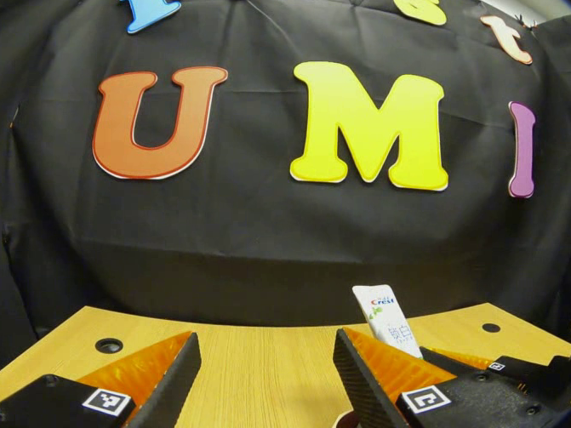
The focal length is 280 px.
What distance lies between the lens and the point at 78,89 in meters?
0.409

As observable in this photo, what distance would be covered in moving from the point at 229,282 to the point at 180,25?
2.124 ft

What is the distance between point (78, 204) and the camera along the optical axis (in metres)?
0.426

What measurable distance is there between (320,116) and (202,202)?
28.0 cm

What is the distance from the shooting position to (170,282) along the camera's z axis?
0.461 meters

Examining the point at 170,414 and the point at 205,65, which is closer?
the point at 170,414

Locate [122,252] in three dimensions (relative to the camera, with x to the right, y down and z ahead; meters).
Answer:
(-0.305, 0.080, 0.442)

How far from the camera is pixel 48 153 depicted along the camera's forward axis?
0.395 metres

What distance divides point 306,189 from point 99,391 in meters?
0.449

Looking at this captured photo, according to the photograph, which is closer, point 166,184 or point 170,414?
point 170,414

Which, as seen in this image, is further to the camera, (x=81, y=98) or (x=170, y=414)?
(x=81, y=98)

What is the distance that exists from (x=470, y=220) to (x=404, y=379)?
56.9 cm

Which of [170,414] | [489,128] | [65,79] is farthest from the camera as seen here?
[489,128]

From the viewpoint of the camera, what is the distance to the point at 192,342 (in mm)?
124

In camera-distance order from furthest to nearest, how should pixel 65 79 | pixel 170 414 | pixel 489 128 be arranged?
1. pixel 489 128
2. pixel 65 79
3. pixel 170 414

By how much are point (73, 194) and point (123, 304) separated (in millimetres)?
278

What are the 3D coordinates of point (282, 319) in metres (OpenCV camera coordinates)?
(-0.005, 0.233, 0.494)

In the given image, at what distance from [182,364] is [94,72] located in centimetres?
66.4

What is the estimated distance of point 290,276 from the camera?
48.0 cm

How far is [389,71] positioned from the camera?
48.5cm

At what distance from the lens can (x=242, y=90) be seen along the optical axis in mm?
464

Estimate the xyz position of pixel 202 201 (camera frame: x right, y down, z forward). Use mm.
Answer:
(-143, -26, 458)

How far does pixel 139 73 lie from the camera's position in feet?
1.430
